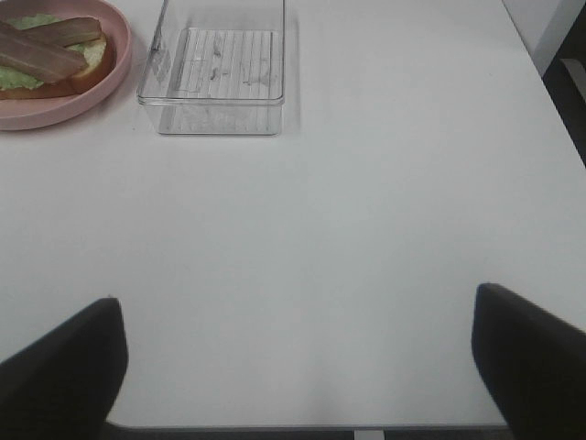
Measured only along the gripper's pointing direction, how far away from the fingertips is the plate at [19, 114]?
35.9 centimetres.
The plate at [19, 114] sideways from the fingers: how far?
Best guess: 26.0 centimetres left.
